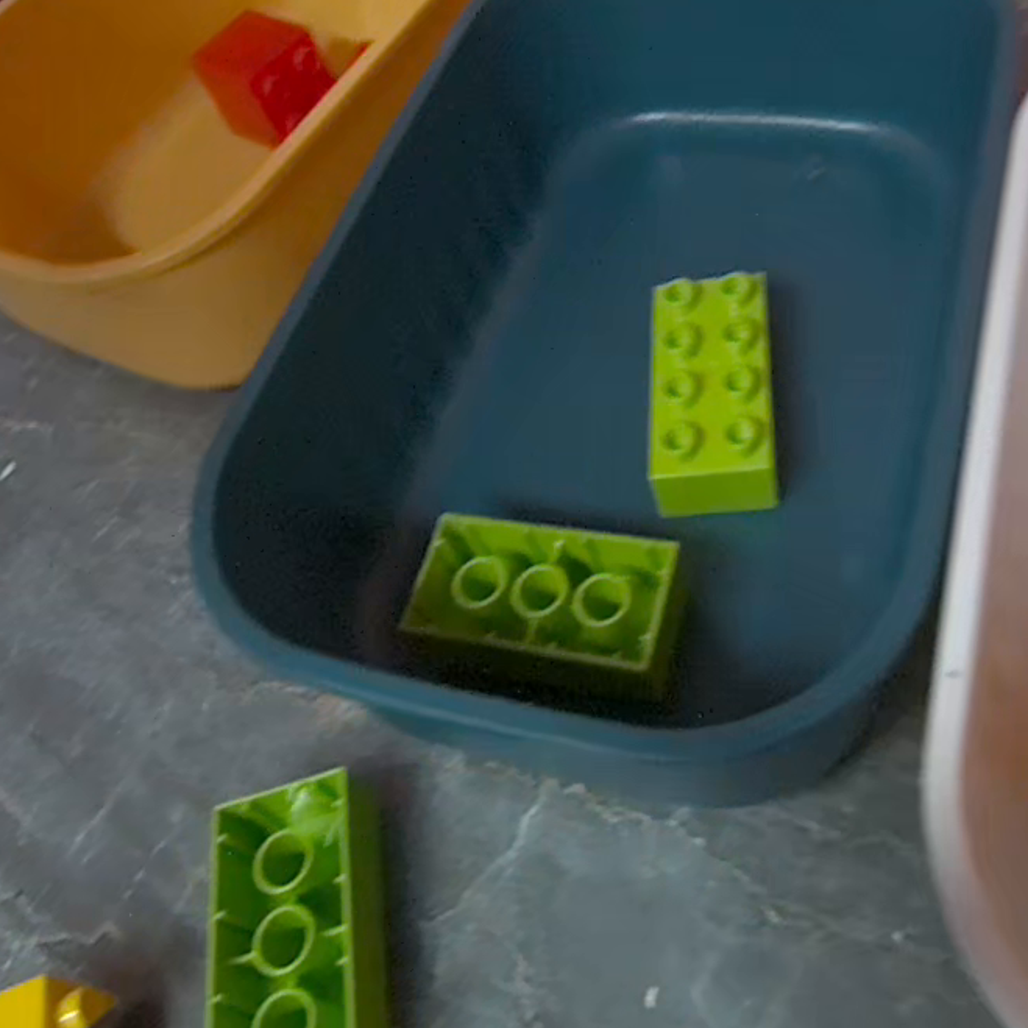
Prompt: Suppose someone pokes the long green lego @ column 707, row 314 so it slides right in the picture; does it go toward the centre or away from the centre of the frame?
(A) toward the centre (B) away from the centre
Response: B

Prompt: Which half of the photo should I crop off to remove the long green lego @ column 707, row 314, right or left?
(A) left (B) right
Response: B

